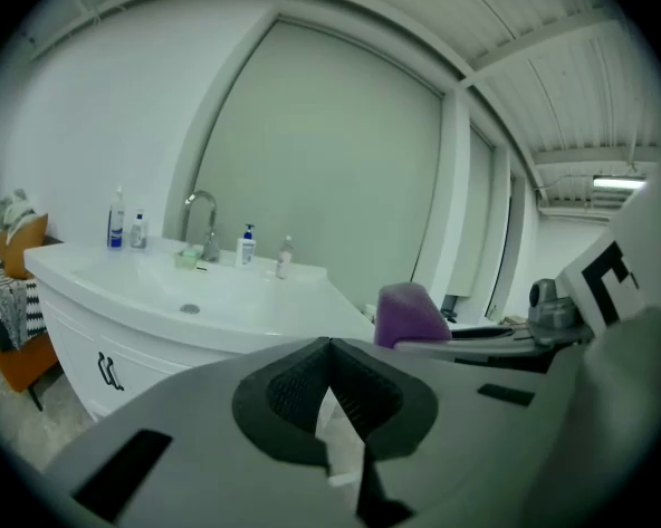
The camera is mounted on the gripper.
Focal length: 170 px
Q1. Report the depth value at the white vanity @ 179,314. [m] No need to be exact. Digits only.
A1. 0.22

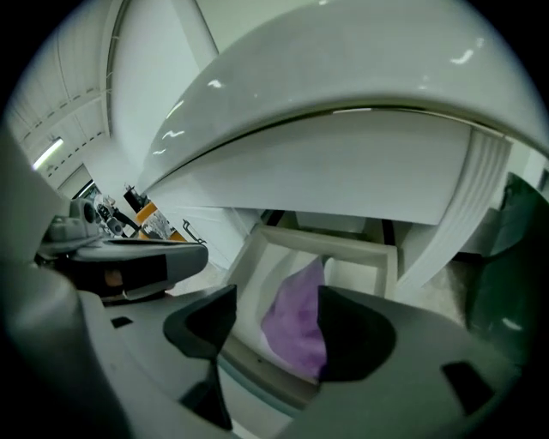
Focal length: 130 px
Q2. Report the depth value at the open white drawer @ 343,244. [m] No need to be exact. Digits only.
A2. 0.18

